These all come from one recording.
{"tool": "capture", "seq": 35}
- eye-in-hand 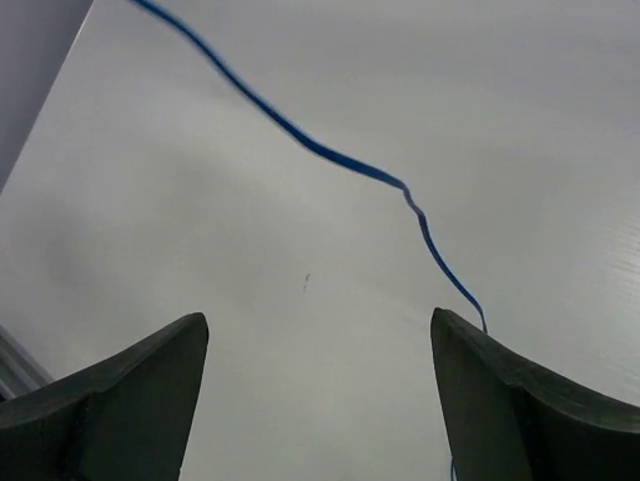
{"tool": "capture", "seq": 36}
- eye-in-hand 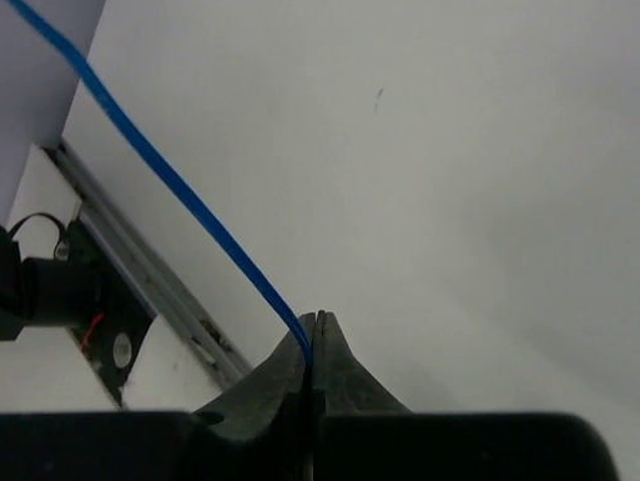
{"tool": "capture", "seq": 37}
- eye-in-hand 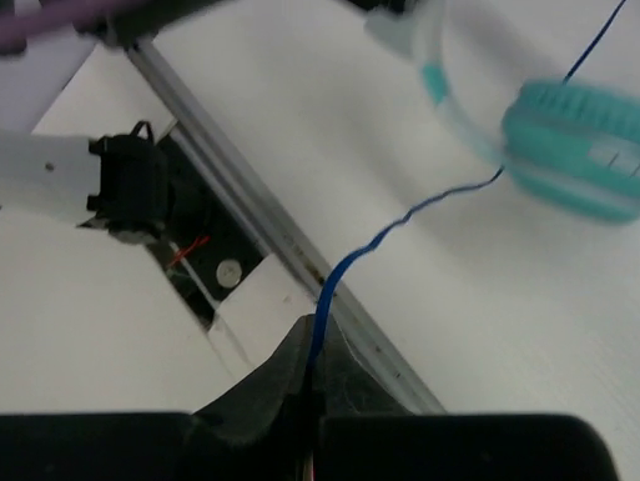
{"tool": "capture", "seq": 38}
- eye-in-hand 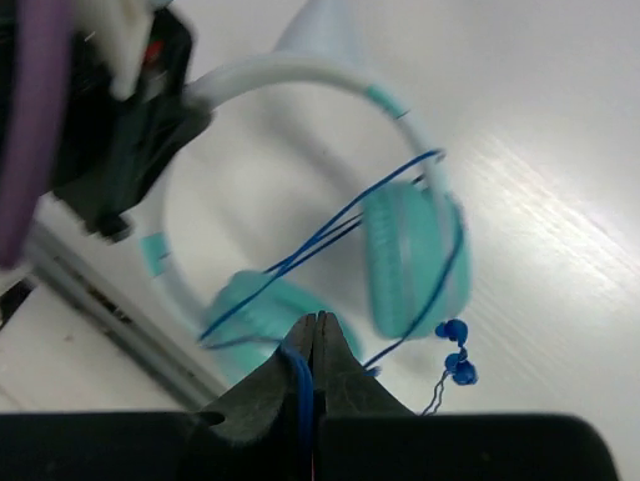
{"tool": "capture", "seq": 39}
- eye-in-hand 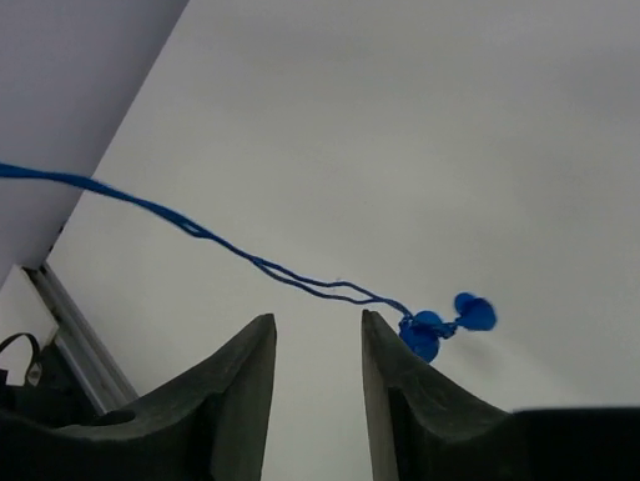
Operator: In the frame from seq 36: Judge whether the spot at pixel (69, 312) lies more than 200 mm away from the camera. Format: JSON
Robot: {"value": true}
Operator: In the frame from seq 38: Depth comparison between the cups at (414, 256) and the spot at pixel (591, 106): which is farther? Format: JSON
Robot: {"value": "spot at pixel (591, 106)"}
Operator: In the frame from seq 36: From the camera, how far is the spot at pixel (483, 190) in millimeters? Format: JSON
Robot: {"value_mm": 229}
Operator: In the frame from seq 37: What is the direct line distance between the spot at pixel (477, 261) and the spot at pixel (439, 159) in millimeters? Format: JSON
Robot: {"value_mm": 97}
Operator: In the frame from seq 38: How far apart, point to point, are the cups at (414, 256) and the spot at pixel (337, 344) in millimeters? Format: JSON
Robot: {"value_mm": 137}
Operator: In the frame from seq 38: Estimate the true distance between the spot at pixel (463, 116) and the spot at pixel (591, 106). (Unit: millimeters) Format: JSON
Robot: {"value_mm": 94}
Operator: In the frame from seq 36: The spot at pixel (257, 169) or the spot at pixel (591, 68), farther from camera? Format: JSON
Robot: {"value": "spot at pixel (257, 169)"}
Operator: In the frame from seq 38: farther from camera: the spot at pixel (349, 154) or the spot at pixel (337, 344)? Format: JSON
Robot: {"value": "spot at pixel (349, 154)"}
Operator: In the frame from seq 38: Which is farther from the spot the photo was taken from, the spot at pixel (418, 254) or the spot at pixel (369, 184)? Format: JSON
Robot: {"value": "spot at pixel (369, 184)"}
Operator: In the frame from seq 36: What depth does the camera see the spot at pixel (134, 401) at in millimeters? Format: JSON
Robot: {"value_mm": 407}
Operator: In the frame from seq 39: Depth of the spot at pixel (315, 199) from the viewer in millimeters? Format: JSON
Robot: {"value_mm": 391}
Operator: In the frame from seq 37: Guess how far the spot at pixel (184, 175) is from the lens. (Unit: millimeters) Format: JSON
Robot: {"value_mm": 554}
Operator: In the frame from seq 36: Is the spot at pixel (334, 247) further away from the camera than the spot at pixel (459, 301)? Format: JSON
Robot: {"value": true}
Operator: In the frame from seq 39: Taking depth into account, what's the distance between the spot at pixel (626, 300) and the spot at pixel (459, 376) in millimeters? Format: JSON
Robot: {"value_mm": 95}
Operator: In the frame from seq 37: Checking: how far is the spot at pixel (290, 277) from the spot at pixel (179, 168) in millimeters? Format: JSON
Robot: {"value_mm": 190}
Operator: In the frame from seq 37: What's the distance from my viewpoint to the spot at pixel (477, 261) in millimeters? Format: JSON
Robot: {"value_mm": 409}
